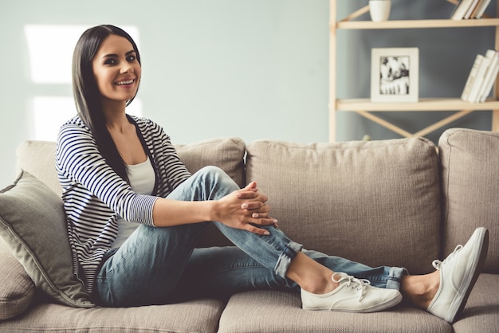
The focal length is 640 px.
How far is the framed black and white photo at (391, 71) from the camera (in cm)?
324.0
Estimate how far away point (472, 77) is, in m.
3.184
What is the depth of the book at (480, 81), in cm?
312.7
